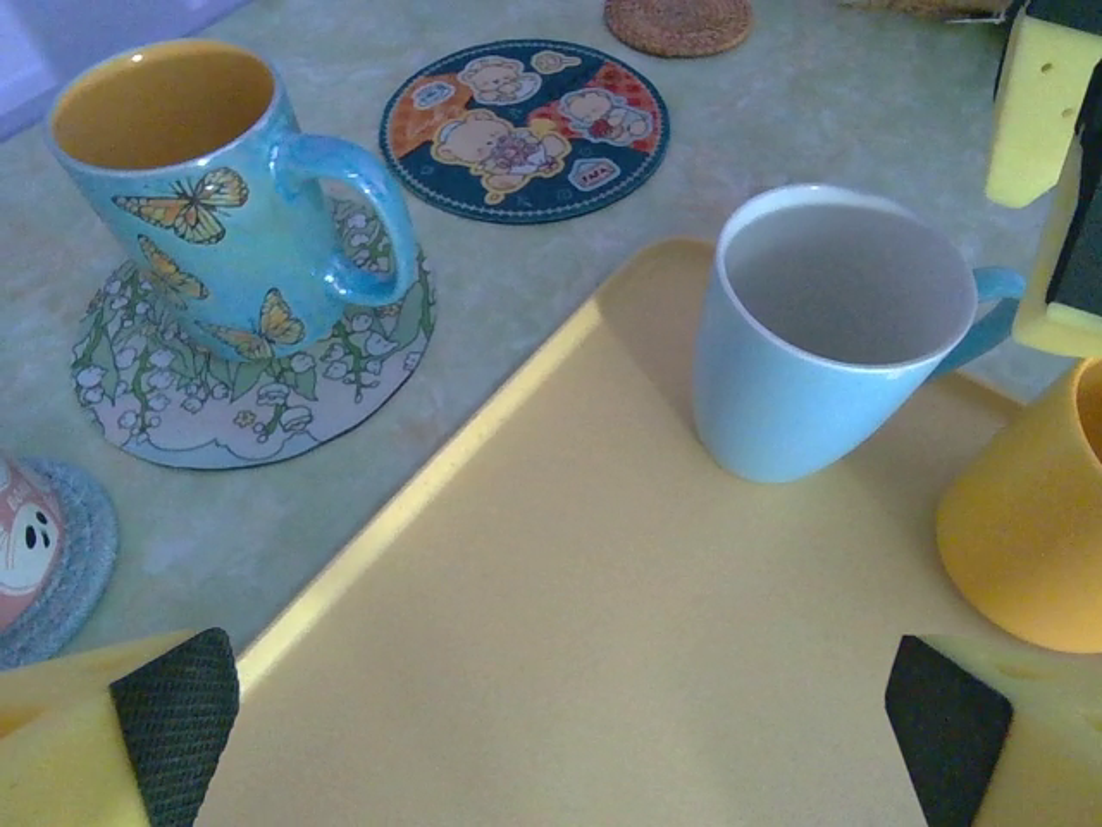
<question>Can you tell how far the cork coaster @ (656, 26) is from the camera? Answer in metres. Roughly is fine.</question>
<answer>0.48</answer>
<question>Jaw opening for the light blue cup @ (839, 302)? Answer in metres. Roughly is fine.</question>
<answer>0.10</answer>
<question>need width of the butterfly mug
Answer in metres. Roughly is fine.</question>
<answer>0.09</answer>
